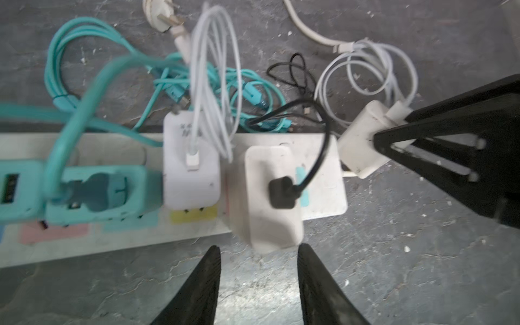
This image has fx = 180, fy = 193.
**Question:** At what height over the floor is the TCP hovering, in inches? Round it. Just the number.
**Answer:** 3

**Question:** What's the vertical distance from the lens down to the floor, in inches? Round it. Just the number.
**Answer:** 7

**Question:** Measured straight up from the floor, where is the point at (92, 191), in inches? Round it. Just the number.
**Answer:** 4

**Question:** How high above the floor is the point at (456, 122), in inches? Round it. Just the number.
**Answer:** 5

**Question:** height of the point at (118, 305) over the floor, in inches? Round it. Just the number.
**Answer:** 0

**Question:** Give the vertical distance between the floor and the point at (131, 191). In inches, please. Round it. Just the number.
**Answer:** 3

